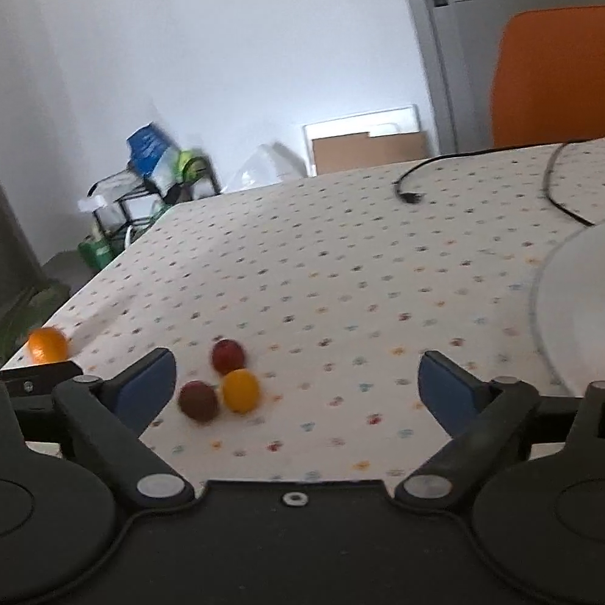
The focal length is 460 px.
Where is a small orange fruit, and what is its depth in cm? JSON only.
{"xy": [239, 391], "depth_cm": 26.3}
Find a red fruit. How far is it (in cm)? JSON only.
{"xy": [228, 355], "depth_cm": 29.7}
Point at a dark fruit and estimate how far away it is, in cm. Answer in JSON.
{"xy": [199, 399], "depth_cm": 26.3}
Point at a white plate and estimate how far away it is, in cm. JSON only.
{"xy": [582, 283], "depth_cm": 23.8}
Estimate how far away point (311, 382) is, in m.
0.274
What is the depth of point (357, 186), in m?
0.528
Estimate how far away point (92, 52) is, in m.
1.906
